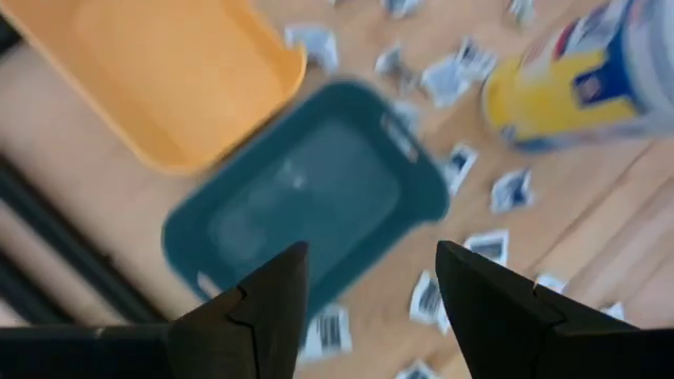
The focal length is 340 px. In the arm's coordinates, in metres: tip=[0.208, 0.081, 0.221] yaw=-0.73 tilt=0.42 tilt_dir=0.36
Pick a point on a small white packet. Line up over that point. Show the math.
Small white packet: at (310, 35)
Going straight down, the gripper lands at: (304, 217)
Offset right in the image ~ 0.006 m
Offset up in the image ~ 0.178 m
Image right, in the arm's axes = (cos(yaw), sin(yaw)) = (cos(-0.73), sin(-0.73)) = (0.745, -0.667)
Image up, in the arm's axes = (-sin(yaw), cos(yaw)) = (0.667, 0.745)
Move = offset right * image right + offset up * image up = 0.006 * (0.745, -0.667) + 0.178 * (0.667, 0.745) = (0.123, 0.129) m
Target = tip + move = (0.208, 0.081) + (0.123, 0.129) = (0.331, 0.210) m
Length of the move = sqrt(0.123**2 + 0.129**2) = 0.178 m
Lined up before the move (within 0.02 m)? 0.178 >= 0.02, so no
